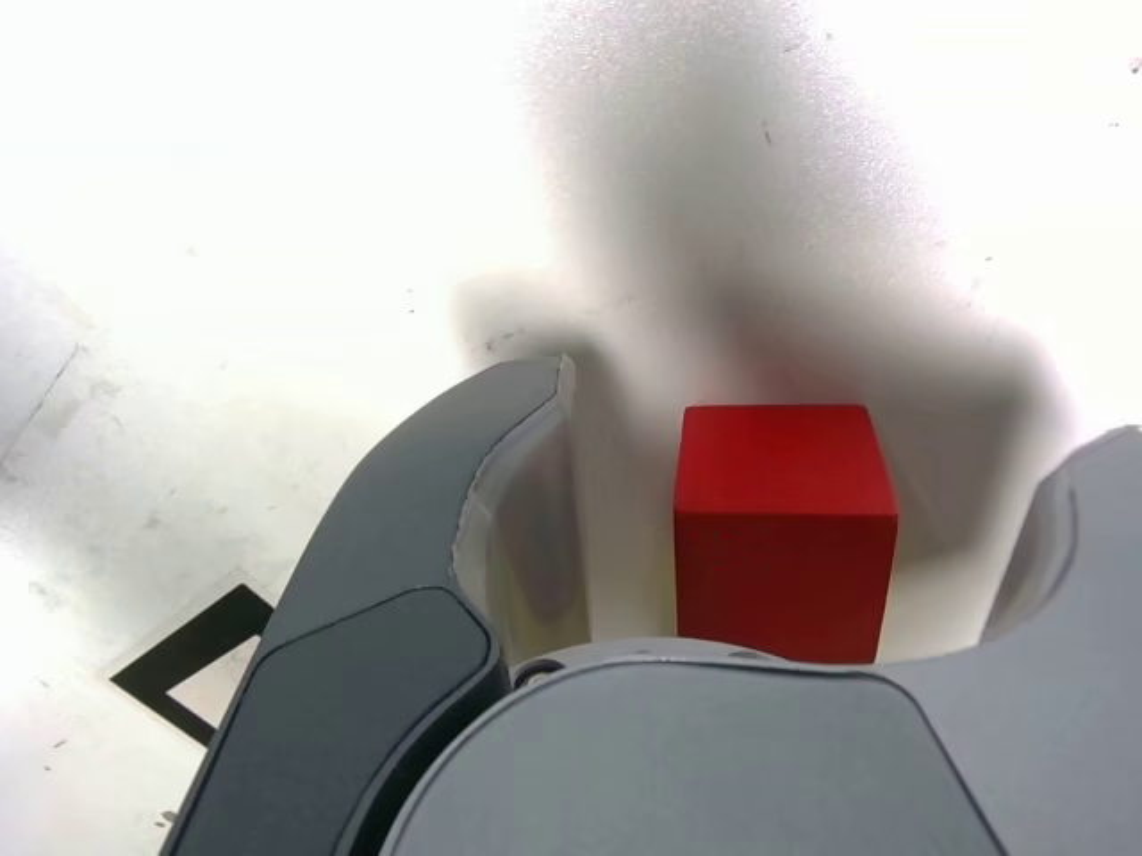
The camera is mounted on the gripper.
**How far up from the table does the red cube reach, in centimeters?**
I'd say 4.3 centimetres.

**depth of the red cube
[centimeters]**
Estimated at 12.6 centimetres.

